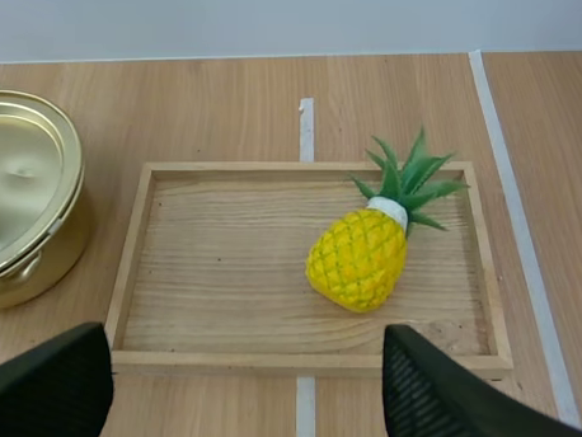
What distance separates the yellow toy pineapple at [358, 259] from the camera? Approx. 0.298 meters
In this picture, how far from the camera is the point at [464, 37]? Approx. 0.460 meters
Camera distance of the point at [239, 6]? Approx. 0.439 meters
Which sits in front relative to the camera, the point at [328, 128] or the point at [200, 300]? The point at [200, 300]
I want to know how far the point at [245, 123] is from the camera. Approx. 0.444 meters
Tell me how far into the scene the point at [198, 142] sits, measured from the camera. Approx. 0.436 meters
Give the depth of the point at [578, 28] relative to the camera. Approx. 0.447 meters
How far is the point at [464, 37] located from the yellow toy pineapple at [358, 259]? Approx. 0.283 meters
